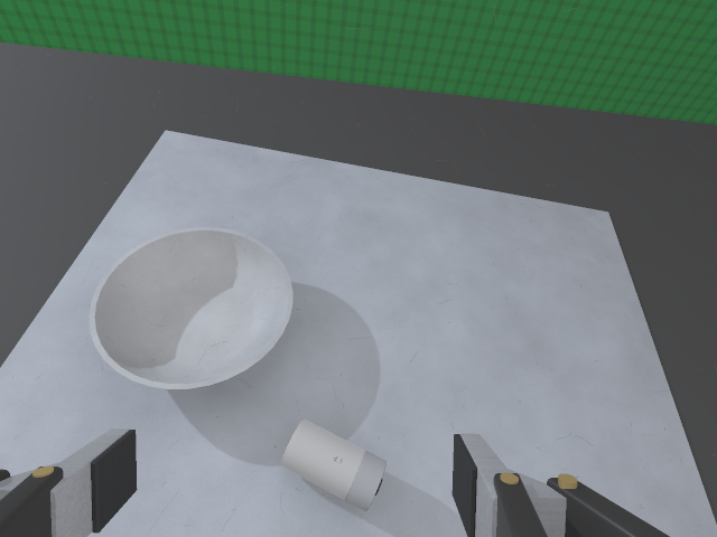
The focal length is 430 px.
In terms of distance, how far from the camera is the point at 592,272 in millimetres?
356

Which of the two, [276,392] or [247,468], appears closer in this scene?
[247,468]

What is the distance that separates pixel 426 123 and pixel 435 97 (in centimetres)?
5.6

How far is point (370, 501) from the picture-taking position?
211mm

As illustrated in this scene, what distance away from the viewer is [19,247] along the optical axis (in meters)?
0.300

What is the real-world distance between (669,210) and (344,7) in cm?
42.5

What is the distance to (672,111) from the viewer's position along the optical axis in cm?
64.0

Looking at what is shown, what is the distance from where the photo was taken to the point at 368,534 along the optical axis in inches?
8.71

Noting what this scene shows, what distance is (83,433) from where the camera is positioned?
0.233 meters

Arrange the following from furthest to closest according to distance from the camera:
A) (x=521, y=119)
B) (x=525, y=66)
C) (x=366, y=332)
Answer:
(x=525, y=66), (x=521, y=119), (x=366, y=332)

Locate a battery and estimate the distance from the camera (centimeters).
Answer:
(334, 464), 21.6 centimeters

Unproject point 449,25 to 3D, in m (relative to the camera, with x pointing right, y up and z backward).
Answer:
(0.114, 0.305, -0.538)

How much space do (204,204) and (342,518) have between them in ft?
0.813

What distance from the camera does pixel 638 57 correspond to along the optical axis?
57.5cm

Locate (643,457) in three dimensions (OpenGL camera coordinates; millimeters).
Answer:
(176, -117, -266)

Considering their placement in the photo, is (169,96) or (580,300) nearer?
(580,300)

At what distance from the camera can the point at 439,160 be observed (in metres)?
0.424

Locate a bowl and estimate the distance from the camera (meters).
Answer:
(191, 308), 0.283 meters

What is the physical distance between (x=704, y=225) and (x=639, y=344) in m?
0.188
